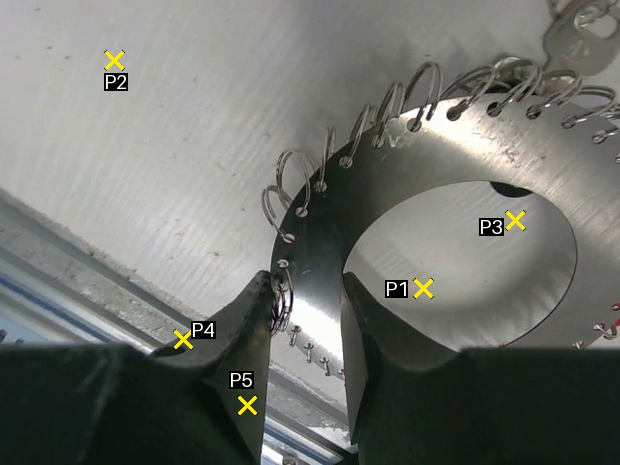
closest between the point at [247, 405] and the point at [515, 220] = point at [247, 405]
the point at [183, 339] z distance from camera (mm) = 82
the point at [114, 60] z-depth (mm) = 142
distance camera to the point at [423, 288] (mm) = 184
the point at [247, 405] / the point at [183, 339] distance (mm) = 20
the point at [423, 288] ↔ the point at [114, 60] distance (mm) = 164
